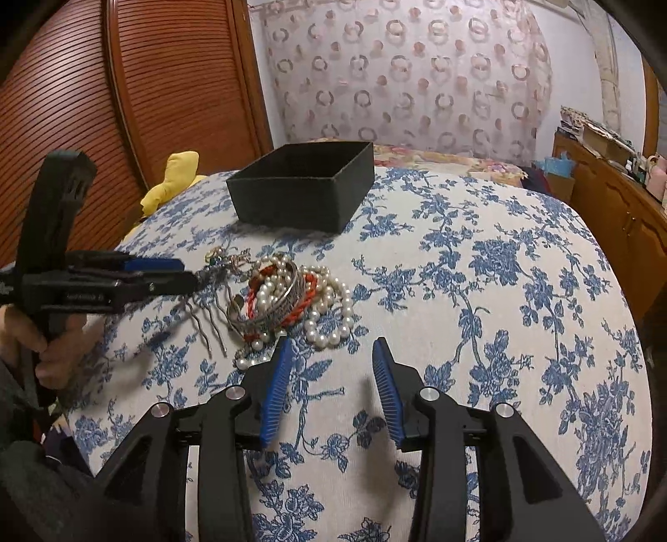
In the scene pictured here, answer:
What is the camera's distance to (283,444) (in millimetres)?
113

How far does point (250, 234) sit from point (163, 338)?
141mm

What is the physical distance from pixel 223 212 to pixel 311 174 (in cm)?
13.1

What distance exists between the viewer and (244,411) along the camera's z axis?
0.070m

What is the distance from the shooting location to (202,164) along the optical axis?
0.955 m

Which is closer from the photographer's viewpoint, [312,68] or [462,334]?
[462,334]

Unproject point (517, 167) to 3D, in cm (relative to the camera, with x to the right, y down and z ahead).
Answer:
(99.1, -61.0, 101.2)

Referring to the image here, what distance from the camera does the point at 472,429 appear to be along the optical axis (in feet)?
0.201

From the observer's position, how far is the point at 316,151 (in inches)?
12.20

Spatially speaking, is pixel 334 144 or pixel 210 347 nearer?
pixel 210 347

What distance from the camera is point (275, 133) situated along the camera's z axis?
207.7 cm

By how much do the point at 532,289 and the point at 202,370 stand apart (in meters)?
0.253

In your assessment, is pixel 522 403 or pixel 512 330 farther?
pixel 512 330

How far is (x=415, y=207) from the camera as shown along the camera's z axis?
0.261 metres

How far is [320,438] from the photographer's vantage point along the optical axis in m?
0.114

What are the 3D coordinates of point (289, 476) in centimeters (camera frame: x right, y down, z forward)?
(-2.1, 9.8, 10.0)

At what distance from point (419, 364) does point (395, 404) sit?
6.8 cm
